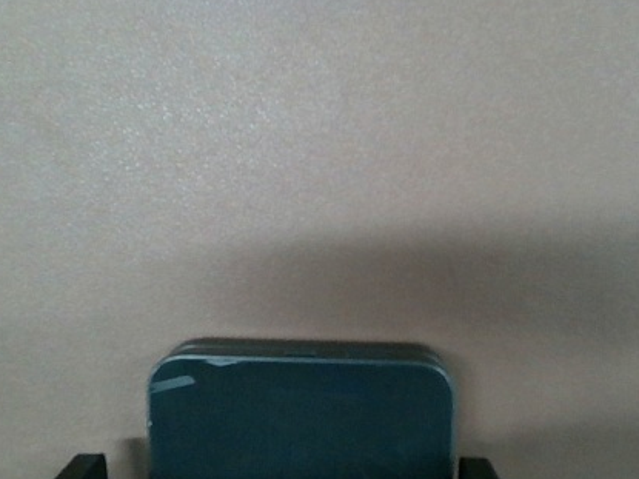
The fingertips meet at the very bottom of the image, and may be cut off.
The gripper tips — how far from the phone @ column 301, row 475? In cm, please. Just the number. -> 2.5
